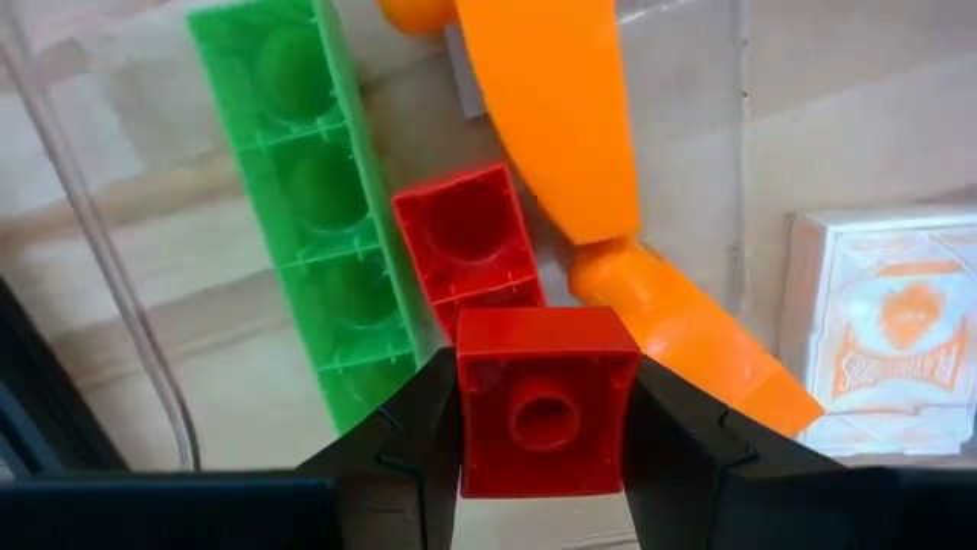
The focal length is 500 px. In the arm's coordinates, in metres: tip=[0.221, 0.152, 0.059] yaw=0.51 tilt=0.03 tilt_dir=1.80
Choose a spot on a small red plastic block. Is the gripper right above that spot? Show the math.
Small red plastic block: pixel (547, 358)
Spot straight below the gripper: (538, 366)
Gap right in the image ≈ -0.001 m
Gap up in the image ≈ 0.014 m
Image right, in the arm's axes = (cos(yaw), sin(yaw)) = (cos(0.51), sin(0.51)) = (0.873, 0.488)
Image up, in the arm's axes = (-sin(yaw), cos(yaw)) = (-0.488, 0.873)
Move = gap right × image right + gap up × image up = -0.001 × (0.873, 0.488) + 0.014 × (-0.488, 0.873) = (-0.008, 0.012) m
New position = tip + move = (0.221, 0.152) + (-0.008, 0.012) = (0.213, 0.164) m
Distance to move = √((-0.008)² + 0.012²) = 0.014 m
Lined up (within 0.02 m)? 0.014 < 0.02, so yes
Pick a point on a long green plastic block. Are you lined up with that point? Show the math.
Long green plastic block: pixel (272, 51)
Spot straight below the gripper: (538, 366)
Gap right in the image ≈ -0.065 m
Gap up in the image ≈ 0.068 m
Image right, in the arm's axes = (cos(yaw), sin(yaw)) = (cos(0.51), sin(0.51)) = (0.873, 0.488)
Image up, in the arm's axes = (-sin(yaw), cos(yaw)) = (-0.488, 0.873)
Move = gap right × image right + gap up × image up = -0.065 × (0.873, 0.488) + 0.068 × (-0.488, 0.873) = (-0.090, 0.028) m
New position = tip + move = (0.221, 0.152) + (-0.090, 0.028) = (0.131, 0.180) m
Distance to move = √((-0.090)² + 0.028²) = 0.094 m
Lined up (within 0.02 m)? 0.094 ≥ 0.02, so no
